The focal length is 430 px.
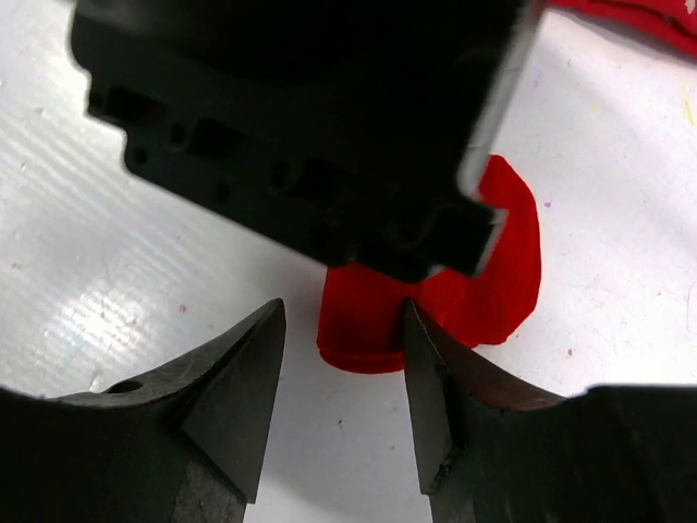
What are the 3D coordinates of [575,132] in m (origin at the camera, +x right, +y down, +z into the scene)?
(0.100, -0.058, 0.196)

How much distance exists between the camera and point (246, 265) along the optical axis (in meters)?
0.162

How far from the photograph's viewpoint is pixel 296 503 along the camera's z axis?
0.162 m

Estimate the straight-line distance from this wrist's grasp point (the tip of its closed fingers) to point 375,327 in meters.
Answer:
0.014

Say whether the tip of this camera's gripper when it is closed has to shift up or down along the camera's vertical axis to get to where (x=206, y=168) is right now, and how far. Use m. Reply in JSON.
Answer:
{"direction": "up", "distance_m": 0.034}

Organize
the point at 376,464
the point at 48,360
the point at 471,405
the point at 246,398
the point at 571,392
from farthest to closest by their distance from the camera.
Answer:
the point at 571,392 → the point at 376,464 → the point at 48,360 → the point at 246,398 → the point at 471,405

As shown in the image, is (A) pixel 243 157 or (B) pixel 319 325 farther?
(B) pixel 319 325

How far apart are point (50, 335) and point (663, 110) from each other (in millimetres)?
281

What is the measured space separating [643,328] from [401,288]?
5.12 inches

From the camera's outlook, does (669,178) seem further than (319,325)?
Yes

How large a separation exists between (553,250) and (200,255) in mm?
150

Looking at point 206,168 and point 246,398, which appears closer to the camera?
point 206,168

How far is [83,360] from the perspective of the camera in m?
0.149

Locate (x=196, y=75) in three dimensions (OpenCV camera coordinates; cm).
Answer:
(-2.4, -2.7, 6.3)

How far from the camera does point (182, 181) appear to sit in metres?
0.074

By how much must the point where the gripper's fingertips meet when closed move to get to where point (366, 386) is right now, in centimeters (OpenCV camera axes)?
(0.9, 3.2, 2.1)

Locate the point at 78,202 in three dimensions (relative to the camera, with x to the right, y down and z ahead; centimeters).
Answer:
(-9.9, -2.0, 15.0)

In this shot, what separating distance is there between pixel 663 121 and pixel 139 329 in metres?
0.252

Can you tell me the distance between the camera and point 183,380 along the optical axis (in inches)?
3.18

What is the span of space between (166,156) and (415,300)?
0.106 m

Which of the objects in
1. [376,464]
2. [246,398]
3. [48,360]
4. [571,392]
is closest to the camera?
[246,398]

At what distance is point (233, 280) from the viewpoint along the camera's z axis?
16.1 cm

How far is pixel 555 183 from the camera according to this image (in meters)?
0.192

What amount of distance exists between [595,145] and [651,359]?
0.104m

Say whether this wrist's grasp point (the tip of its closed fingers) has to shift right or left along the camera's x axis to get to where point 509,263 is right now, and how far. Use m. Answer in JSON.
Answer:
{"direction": "right", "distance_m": 0.067}

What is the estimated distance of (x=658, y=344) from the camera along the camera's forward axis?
20.2cm

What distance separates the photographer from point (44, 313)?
147mm
